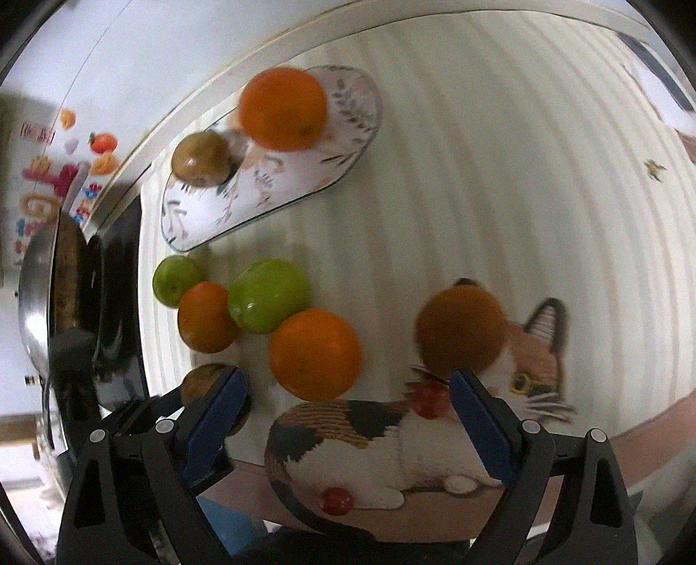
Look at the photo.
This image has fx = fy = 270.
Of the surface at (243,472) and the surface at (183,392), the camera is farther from the surface at (243,472).
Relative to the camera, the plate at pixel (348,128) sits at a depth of 206 mm.
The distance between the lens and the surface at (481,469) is 149 mm.
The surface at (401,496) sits 167 mm from the camera.
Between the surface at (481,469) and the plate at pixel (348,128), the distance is 294 mm.
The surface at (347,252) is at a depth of 206 mm.
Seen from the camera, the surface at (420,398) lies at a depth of 160 mm.
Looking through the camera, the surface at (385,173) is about 201 mm away.
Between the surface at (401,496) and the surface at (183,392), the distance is 205 mm.
